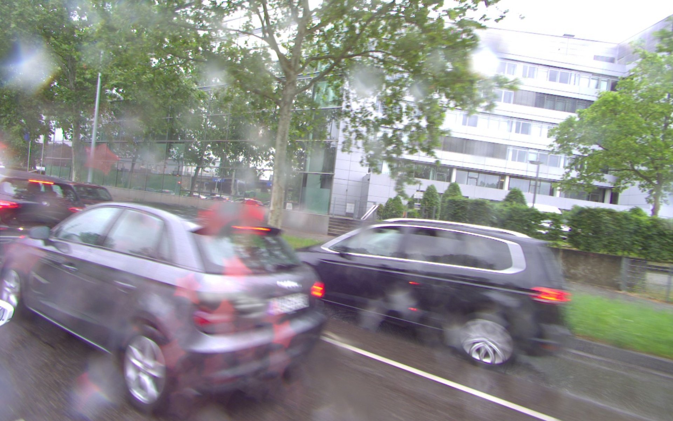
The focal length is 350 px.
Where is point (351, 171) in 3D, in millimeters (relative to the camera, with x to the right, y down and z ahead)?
(1728, -6036, 45051)

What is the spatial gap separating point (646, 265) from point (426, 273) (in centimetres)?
1397

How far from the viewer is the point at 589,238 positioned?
1465 cm

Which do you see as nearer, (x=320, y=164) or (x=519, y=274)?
(x=519, y=274)

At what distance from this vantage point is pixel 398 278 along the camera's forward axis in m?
4.67

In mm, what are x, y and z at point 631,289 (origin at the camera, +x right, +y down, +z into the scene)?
(11519, 2638, 13559)

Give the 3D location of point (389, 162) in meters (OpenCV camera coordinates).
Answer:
(1.62, -1.76, 10.94)

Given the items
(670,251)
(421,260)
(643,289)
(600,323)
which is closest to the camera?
(421,260)

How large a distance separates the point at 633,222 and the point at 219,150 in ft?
107

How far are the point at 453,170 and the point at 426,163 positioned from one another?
12.9ft

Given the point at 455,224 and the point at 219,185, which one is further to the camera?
the point at 219,185

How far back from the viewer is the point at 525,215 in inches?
622

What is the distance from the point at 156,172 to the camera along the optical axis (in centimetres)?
4835

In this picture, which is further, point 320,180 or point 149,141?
point 320,180

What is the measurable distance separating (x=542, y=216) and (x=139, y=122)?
781 inches

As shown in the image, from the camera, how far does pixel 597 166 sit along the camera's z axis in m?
24.8

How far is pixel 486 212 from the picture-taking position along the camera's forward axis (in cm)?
1666

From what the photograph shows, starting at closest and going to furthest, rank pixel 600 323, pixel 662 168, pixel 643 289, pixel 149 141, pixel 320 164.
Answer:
pixel 600 323, pixel 643 289, pixel 149 141, pixel 662 168, pixel 320 164

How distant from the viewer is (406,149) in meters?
10.6

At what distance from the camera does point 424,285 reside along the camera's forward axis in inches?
173

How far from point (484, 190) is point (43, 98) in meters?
39.4

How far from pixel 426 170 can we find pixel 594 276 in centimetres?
3623

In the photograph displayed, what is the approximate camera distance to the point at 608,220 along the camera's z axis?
14.4 metres
